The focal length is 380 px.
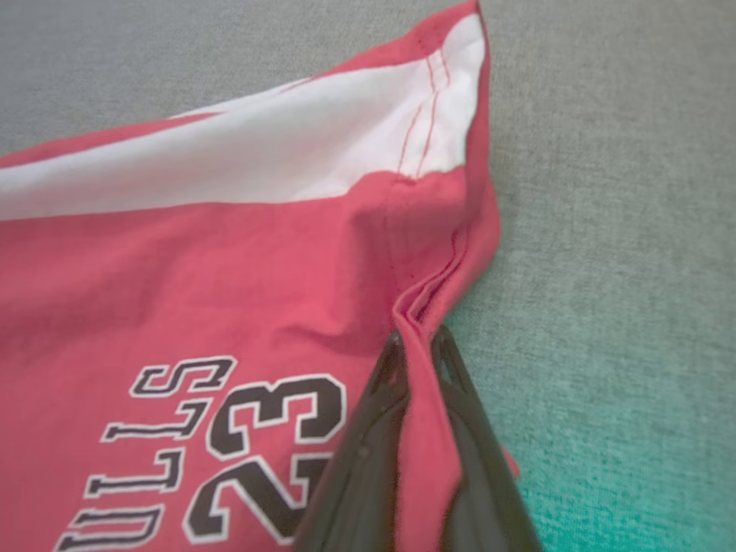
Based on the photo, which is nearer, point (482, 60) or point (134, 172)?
point (482, 60)

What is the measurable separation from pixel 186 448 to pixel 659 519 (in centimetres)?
10.8

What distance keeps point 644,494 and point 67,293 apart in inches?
6.17

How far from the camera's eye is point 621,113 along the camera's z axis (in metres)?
0.118

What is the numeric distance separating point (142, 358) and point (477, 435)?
3.55 inches

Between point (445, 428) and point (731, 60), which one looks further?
point (731, 60)

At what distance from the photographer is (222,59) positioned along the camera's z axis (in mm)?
174

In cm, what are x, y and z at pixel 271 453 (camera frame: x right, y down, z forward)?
(-2.0, 3.8, 8.0)

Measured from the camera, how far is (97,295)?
11.3 cm

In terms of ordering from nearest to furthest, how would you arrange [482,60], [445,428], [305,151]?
[445,428]
[482,60]
[305,151]

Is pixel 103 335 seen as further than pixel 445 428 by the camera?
Yes

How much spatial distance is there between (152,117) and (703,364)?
204 mm

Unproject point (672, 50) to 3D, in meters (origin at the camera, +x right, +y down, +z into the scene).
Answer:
(0.111, -0.083, 0.128)

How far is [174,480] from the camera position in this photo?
0.276 feet

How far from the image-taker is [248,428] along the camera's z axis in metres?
0.085

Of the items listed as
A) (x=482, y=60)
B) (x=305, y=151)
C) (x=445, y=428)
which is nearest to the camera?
(x=445, y=428)

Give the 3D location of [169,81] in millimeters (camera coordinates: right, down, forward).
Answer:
(-82, -81, 173)

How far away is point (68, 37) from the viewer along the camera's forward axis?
0.218 m

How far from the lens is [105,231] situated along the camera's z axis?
0.122 meters

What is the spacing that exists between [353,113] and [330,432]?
0.278 feet

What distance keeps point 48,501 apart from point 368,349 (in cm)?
8.3

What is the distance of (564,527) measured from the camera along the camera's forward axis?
0.074m

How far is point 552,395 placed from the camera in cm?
8.6
